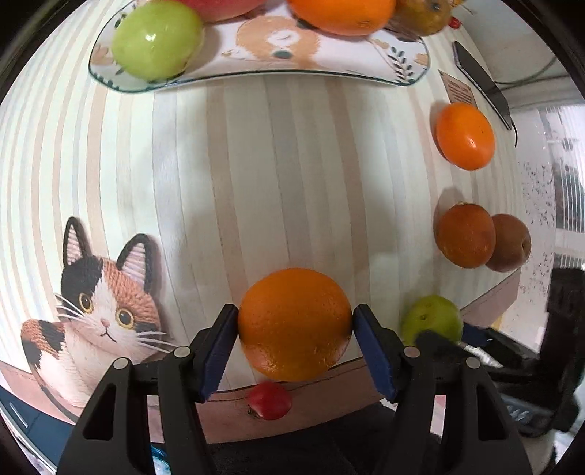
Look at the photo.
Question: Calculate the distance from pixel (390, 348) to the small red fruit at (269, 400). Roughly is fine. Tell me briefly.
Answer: Around 10 centimetres.

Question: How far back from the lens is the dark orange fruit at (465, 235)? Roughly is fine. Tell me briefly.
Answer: Maybe 13 centimetres.

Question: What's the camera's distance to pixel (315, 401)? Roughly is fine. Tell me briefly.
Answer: Around 16 centimetres.

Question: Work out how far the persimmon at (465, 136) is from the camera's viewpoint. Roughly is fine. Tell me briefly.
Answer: Estimated at 12 centimetres.

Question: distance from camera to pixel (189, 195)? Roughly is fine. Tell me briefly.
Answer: 12 centimetres, roughly.

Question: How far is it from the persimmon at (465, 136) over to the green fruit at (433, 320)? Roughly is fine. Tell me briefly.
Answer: 15 centimetres

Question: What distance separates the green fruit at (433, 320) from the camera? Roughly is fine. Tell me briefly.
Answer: Roughly 14 centimetres.

